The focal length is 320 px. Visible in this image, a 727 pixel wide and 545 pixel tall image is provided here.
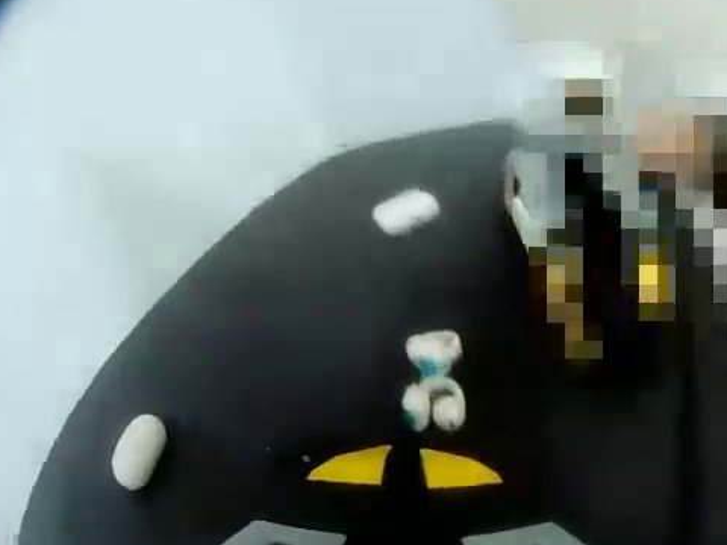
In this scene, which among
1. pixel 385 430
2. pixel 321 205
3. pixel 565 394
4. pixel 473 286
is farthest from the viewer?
pixel 321 205

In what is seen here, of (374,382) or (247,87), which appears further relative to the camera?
(247,87)

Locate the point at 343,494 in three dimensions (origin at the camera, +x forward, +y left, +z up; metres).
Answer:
(0.070, 0.007, -0.058)

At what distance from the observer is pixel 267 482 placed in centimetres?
13.5

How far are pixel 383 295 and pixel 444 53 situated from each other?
24.12 inches

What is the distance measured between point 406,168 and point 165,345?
40.3 centimetres

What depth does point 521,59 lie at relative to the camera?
493 millimetres

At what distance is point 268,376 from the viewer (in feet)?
0.665

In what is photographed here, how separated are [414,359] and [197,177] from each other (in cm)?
56.0

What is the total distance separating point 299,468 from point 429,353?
0.291ft

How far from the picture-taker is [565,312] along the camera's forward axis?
5.26 inches

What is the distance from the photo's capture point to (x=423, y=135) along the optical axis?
2.169 ft

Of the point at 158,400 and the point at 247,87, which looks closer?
the point at 158,400

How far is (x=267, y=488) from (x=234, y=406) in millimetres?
72

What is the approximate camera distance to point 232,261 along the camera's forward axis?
0.429 m

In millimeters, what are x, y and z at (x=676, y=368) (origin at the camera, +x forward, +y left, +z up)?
(91, -146, -42)

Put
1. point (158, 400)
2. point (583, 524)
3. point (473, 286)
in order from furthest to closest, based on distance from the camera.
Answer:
point (158, 400) > point (473, 286) > point (583, 524)

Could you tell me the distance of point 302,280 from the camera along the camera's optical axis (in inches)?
11.55

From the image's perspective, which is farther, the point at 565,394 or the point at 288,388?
the point at 288,388

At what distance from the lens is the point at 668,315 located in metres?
0.112

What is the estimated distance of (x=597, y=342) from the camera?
4.86 inches

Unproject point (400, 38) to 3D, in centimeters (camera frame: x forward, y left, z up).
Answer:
(57.1, -6.1, 52.4)

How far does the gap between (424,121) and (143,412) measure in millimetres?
750
